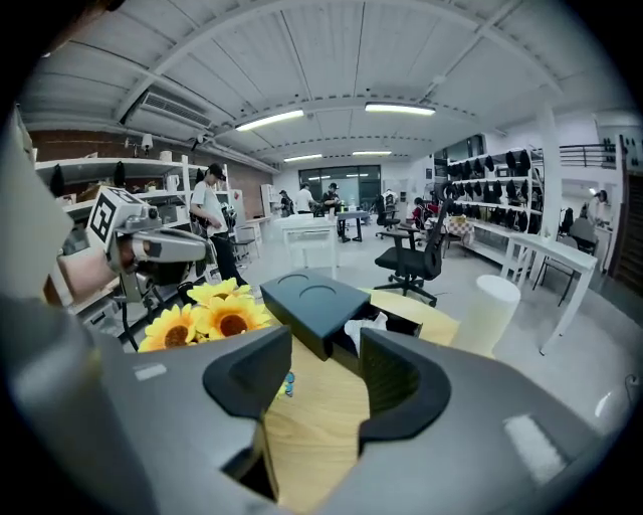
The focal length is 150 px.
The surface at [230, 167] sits 3382 mm from the camera.
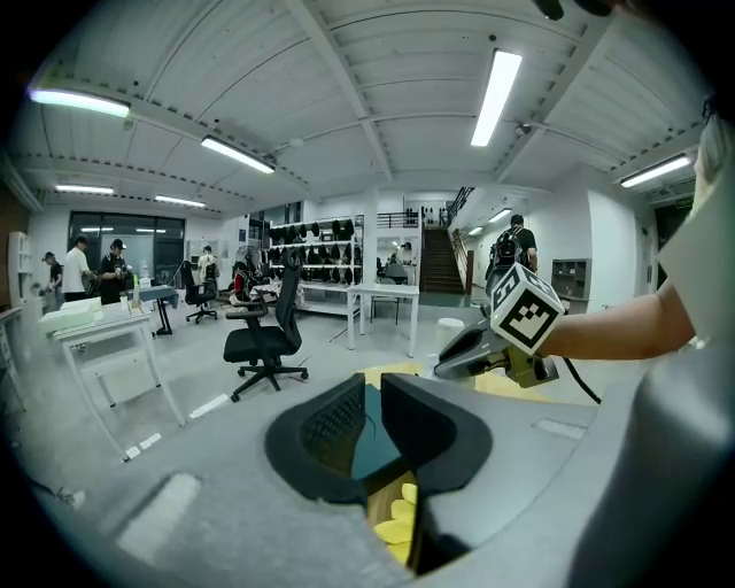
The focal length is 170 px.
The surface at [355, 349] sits 2019 mm from the camera.
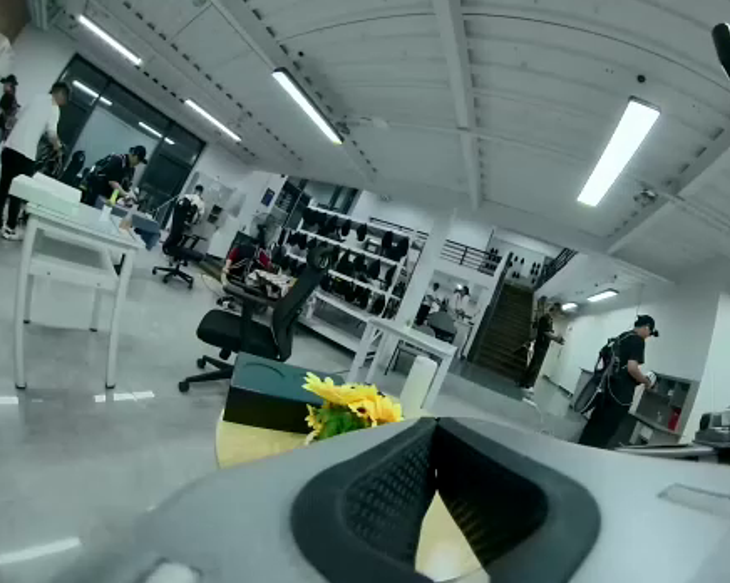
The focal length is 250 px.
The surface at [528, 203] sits 2901 mm from the camera.
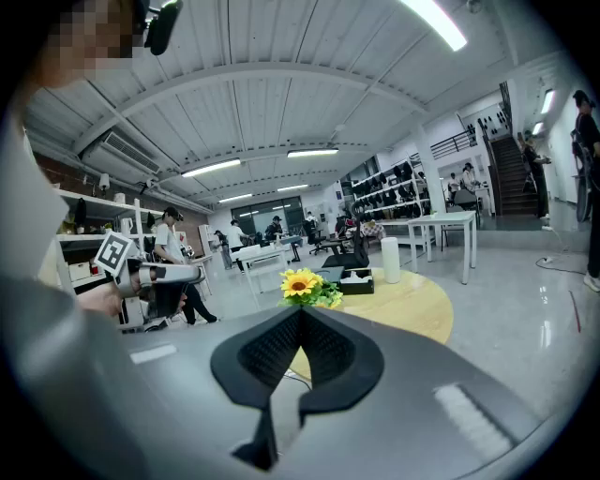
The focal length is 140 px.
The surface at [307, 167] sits 4317 mm from the camera.
